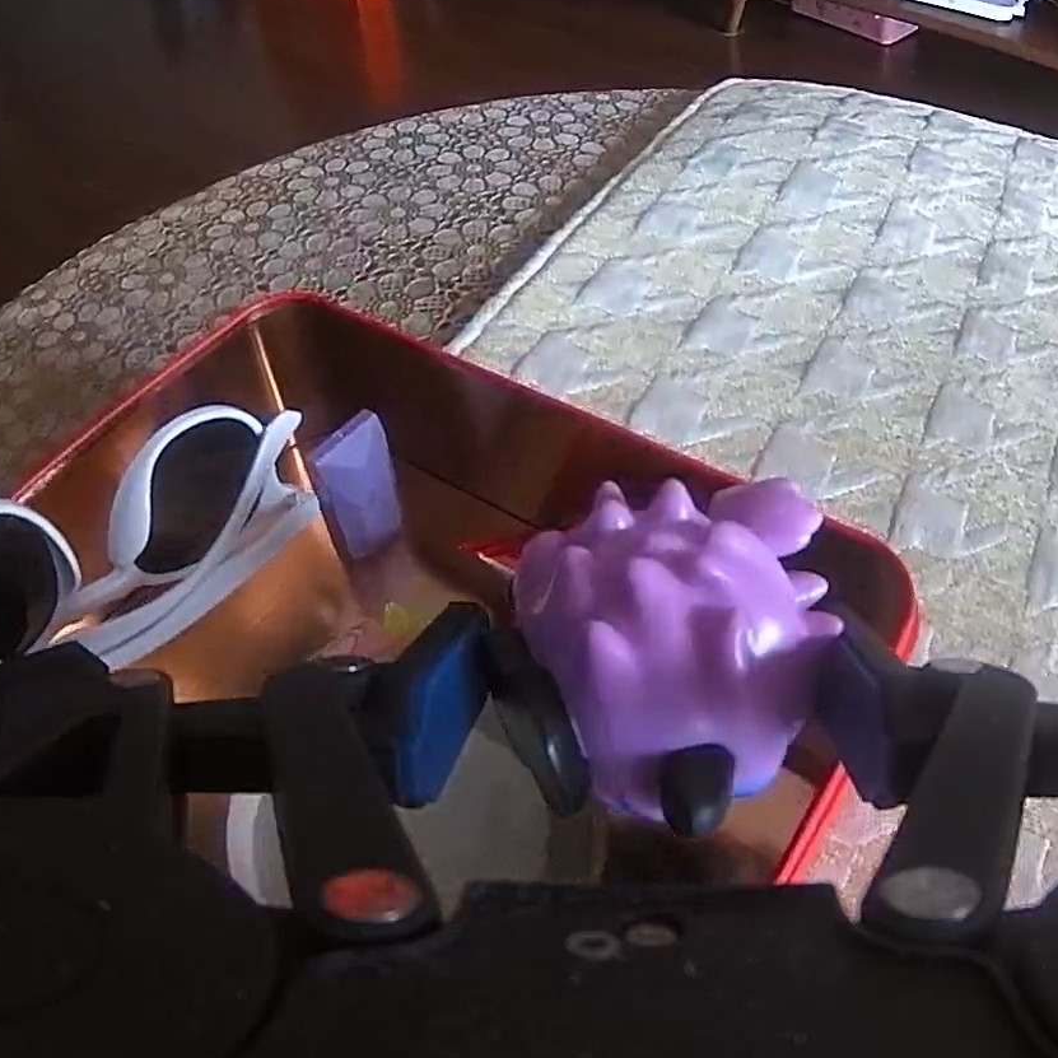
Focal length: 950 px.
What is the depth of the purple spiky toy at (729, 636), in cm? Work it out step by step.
Actual size: about 3.8 cm
Endpoints: (546, 670), (837, 617)
Size in pixels = sqrt((837 - 546)^2 + (670 - 617)^2) = 296 px
Distance = focal length * actual size / size in pixels = 950 * 3.8 / 296 = 12.2 cm
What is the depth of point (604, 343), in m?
0.321
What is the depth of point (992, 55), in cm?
169.2
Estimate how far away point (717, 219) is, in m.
0.370
